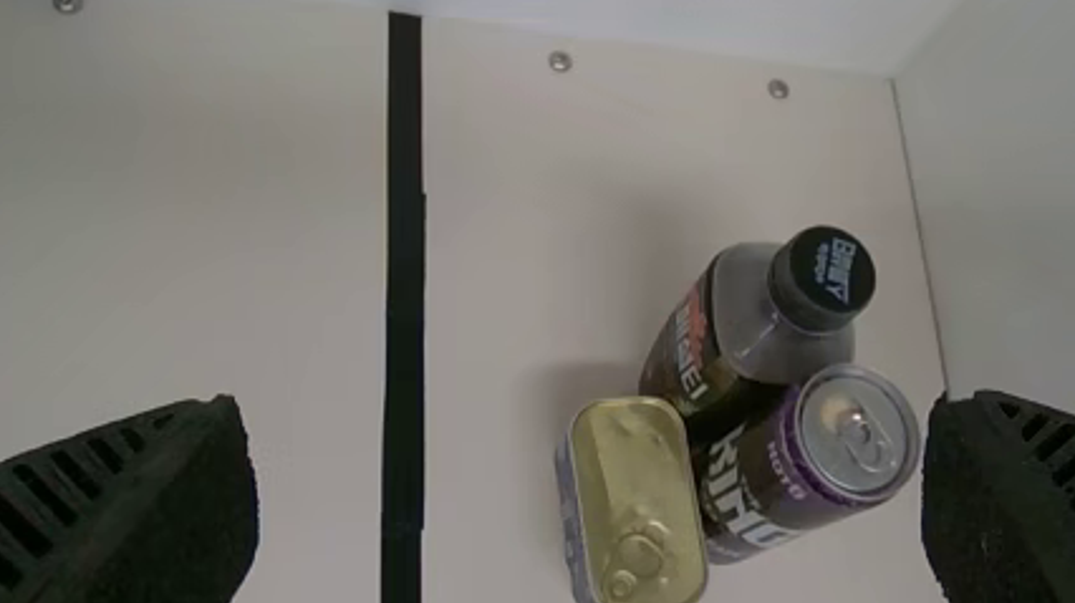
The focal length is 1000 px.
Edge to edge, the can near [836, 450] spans 5 cm.
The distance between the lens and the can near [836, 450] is 38 cm.
